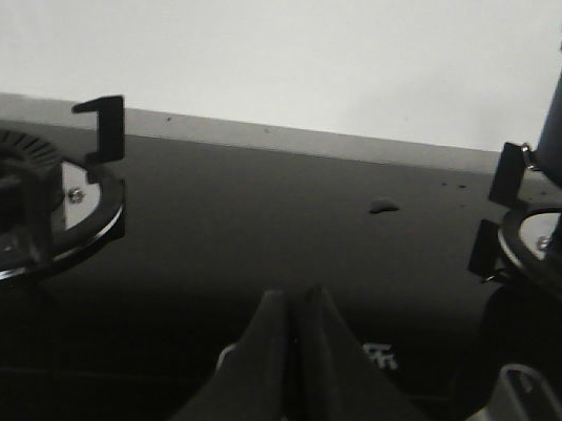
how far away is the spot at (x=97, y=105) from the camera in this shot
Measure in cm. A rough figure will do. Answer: 36
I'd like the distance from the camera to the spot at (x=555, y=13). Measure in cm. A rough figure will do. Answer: 52
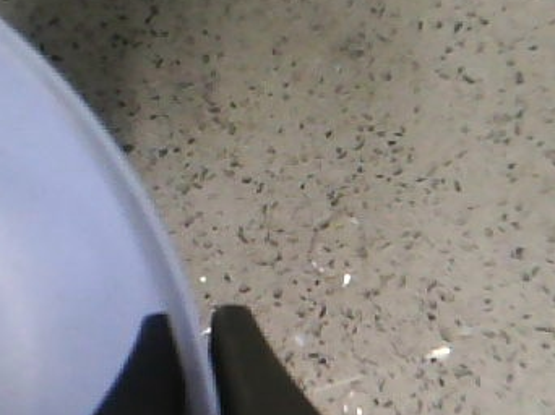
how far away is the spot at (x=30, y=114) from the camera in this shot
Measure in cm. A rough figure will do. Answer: 13
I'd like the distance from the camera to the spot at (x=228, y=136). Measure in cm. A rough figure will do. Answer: 21
